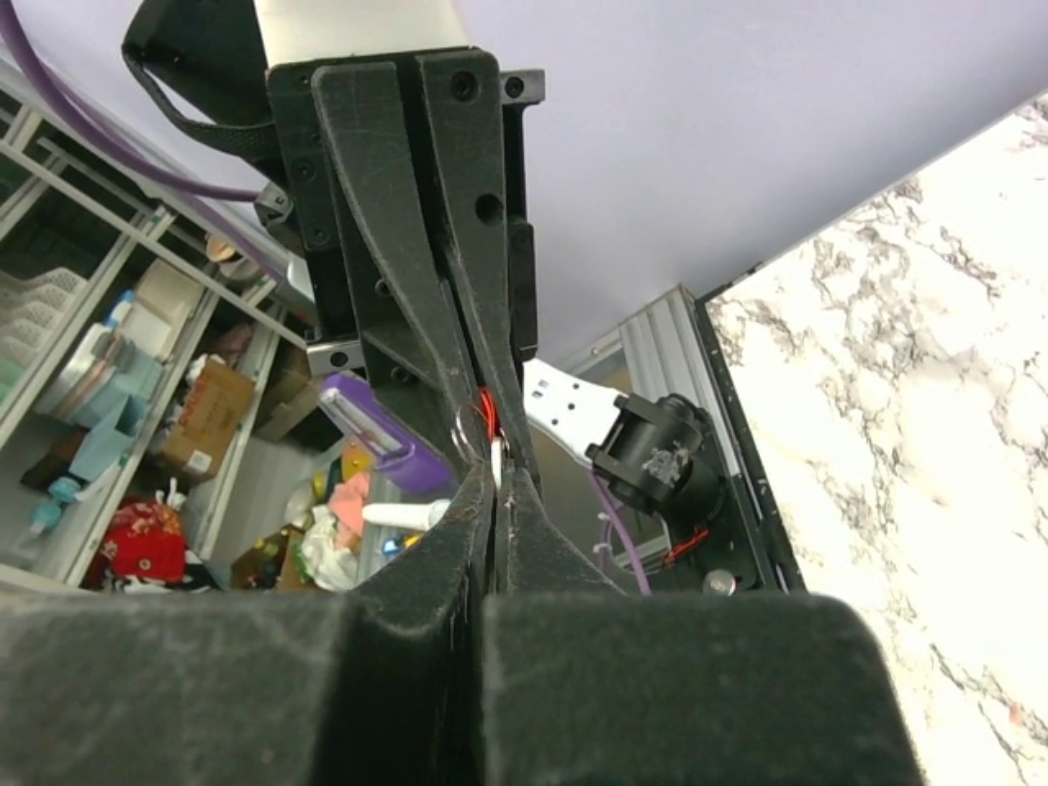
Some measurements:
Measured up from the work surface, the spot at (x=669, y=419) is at 5 inches.
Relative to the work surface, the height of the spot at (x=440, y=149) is 18 inches.
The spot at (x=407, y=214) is 18 inches above the work surface.
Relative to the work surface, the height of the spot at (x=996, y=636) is 0 inches.
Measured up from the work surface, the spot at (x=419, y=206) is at 18 inches.
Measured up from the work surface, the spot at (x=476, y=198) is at 17 inches.
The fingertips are 16 inches off the work surface.
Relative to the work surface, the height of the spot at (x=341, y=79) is 19 inches.
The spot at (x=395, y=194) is 18 inches above the work surface.
